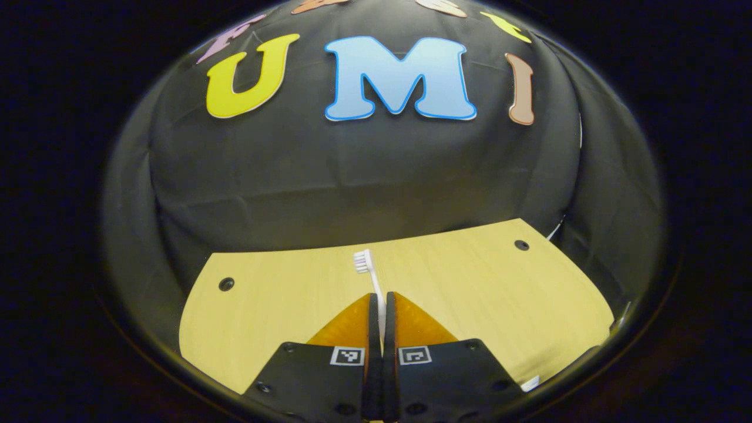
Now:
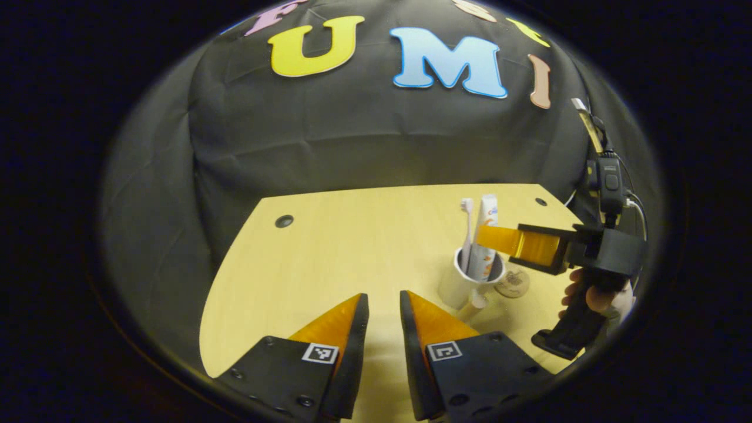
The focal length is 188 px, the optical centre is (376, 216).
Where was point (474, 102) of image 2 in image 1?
[432, 130]
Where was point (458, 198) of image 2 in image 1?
[412, 258]
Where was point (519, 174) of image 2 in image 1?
[497, 212]
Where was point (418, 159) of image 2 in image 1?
[362, 212]
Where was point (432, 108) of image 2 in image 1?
[375, 147]
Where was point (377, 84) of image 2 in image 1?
[308, 120]
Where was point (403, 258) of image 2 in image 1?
hidden
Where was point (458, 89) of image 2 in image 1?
[409, 114]
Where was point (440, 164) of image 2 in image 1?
[392, 215]
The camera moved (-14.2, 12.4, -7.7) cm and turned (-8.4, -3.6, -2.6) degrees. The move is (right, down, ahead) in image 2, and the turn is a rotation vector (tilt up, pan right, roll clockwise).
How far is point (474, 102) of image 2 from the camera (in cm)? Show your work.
Same point in image 1: (432, 130)
Lens distortion: too large to triangulate
Depth ~ 46.3 cm
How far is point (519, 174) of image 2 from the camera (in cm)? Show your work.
Same point in image 1: (497, 212)
Lens distortion: too large to triangulate
Depth ~ 61.2 cm
